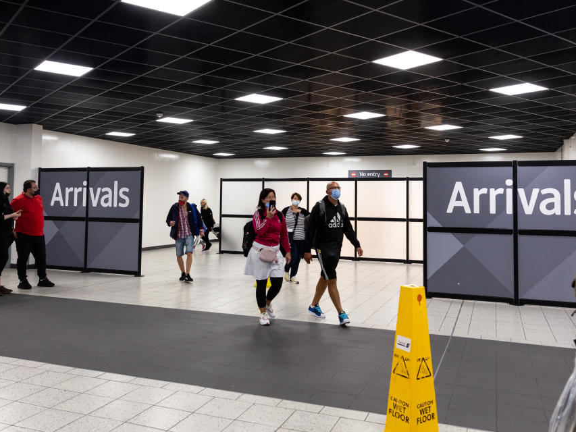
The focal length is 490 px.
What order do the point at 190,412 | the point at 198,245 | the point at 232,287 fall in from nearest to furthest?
the point at 190,412, the point at 232,287, the point at 198,245

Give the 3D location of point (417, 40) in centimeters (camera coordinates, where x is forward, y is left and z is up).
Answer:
(608, -162, 219)

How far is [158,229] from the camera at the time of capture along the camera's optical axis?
56.4 feet

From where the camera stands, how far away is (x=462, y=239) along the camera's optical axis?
25.3 ft

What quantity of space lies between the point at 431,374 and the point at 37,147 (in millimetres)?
11861

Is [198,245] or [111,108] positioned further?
[198,245]

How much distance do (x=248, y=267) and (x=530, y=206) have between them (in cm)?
444

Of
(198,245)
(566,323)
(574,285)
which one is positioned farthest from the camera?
(198,245)

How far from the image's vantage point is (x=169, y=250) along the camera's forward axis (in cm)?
1691

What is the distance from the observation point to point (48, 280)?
909 centimetres

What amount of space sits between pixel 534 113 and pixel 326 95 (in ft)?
16.0

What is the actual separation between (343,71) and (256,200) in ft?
26.8

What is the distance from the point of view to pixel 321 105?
32.9 feet

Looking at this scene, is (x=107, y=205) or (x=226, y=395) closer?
(x=226, y=395)

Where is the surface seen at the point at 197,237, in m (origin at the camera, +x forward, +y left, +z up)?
(18.85, 3.51, -0.85)

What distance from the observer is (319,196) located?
48.0 feet

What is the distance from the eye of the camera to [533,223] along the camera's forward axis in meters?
7.31

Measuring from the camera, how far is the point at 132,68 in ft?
24.4

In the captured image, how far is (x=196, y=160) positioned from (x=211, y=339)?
48.8ft

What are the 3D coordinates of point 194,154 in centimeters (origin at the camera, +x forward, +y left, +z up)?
(1921, 369, 244)

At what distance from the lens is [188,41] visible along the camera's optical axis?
245 inches

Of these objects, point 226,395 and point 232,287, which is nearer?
point 226,395

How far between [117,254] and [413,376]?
8.61m
